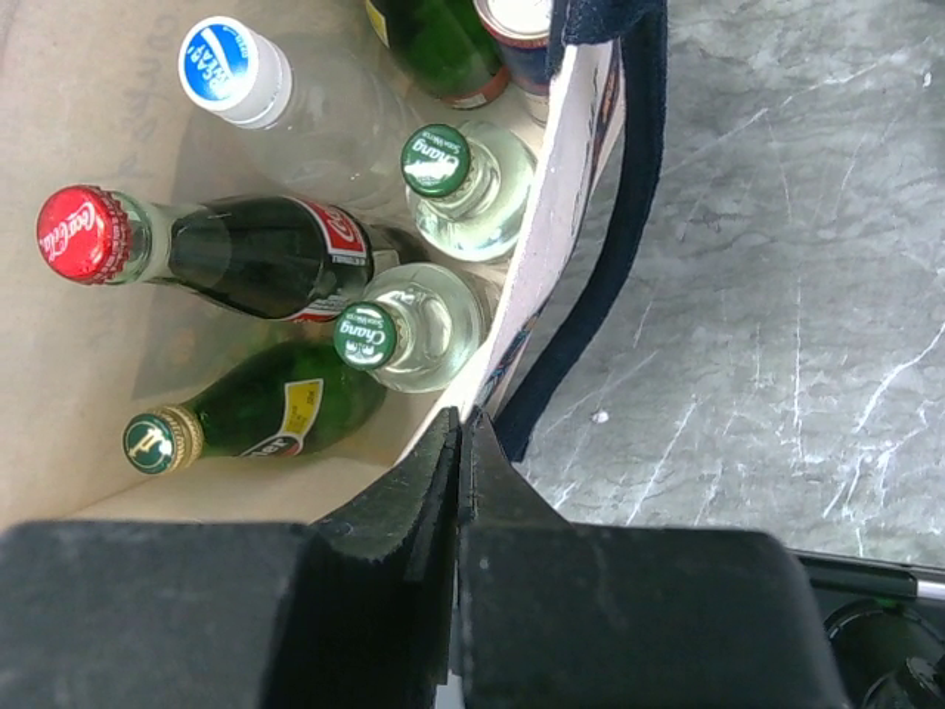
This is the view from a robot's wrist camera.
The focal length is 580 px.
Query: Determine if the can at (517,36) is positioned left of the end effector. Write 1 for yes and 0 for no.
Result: 0
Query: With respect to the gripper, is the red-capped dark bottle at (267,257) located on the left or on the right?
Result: left
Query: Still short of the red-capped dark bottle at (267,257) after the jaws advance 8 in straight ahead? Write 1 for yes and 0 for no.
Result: 0
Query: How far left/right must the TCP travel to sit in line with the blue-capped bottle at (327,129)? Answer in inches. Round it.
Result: 2 in left
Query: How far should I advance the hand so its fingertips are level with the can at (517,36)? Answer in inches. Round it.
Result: 7 in
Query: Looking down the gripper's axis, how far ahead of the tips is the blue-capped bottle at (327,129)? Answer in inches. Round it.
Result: 5 in
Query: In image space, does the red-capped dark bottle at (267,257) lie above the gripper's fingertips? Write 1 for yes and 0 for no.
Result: 1
